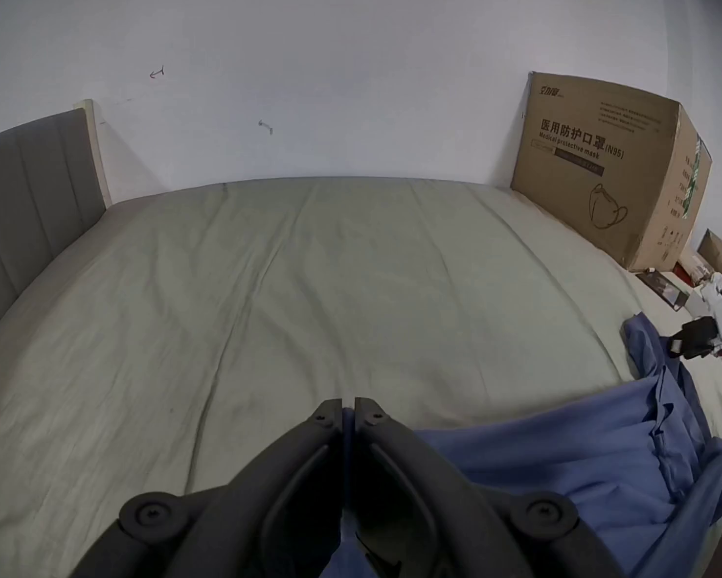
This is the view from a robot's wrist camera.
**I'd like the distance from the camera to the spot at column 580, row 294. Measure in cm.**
40.1 centimetres

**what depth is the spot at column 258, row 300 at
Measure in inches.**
13.1 inches

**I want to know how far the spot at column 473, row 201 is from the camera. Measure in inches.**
29.1 inches

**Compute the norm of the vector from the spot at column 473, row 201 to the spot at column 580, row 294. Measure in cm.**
43.3 centimetres

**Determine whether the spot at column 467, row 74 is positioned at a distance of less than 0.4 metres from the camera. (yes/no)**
no

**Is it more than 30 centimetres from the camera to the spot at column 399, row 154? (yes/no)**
yes

